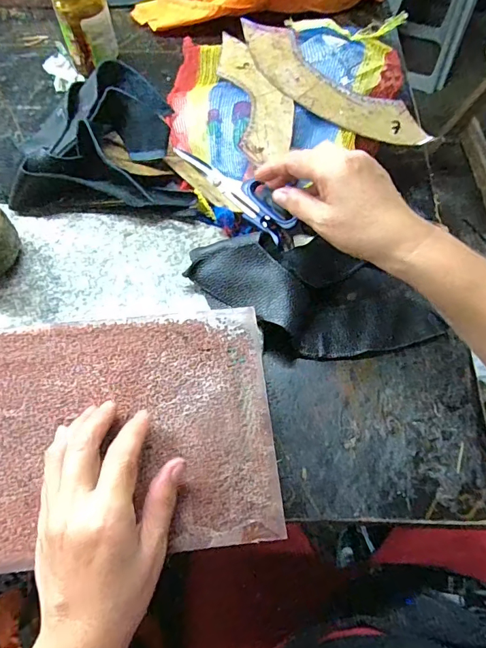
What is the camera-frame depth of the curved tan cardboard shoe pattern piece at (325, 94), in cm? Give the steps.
Edge pixels: (240, 21), (427, 143)
Physical size parallel to the image plane ≈ 25.0 cm
Apparent size = √((427 − 240)² + (143 − 21)²) = 223 px
Focal length ≈ 420 px
Depth = focal length × physical size ÷ apparent size = 420 × 25.0 ÷ 223 = 47.1 cm
